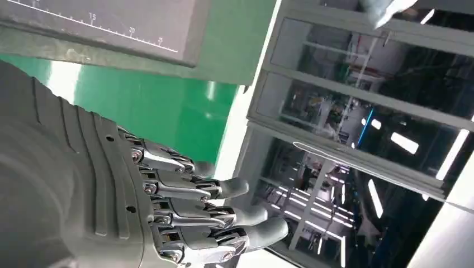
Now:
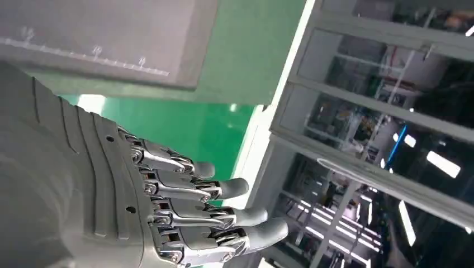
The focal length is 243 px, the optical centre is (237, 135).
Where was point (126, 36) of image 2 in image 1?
[146, 16]
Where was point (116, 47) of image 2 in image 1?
[139, 25]
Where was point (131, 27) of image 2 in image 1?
[150, 9]
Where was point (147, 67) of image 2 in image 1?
[160, 43]
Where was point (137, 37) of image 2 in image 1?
[154, 18]
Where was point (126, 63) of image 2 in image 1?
[145, 39]
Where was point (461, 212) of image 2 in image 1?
[419, 182]
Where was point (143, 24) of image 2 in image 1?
[159, 7]
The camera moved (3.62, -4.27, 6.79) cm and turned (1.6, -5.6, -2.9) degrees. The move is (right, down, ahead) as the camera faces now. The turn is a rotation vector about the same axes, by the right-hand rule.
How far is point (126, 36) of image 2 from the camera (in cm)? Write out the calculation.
Match in image 1: (146, 16)
Lens distortion: small
Corrected for the turn = (146, 16) rotated by (-1.6, 5.6, 2.9) degrees = (179, 24)
Shift in x = 179 - 126 = 53 px
Pixels from centre = 179 - 237 = -58 px
Depth = (focal length * move right - pixels from centre * move ahead) / shift = (243 * 3.62 - (-58) * 6.79) / 53 = (879.66 - (-393.82)) / 53 = 1273.48 / 53 = 24.0 cm
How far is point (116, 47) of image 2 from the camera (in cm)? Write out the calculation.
Match in image 1: (139, 25)
Lens distortion: small
Corrected for the turn = (139, 25) rotated by (-1.6, 5.6, 2.9) degrees = (172, 32)
Shift in x = 172 - 116 = 56 px
Pixels from centre = 172 - 237 = -65 px
Depth = (focal length * move right - pixels from centre * move ahead) / shift = (243 * 3.62 - (-65) * 6.79) / 56 = (879.66 - (-441.35)) / 56 = 1321.01 / 56 = 23.6 cm
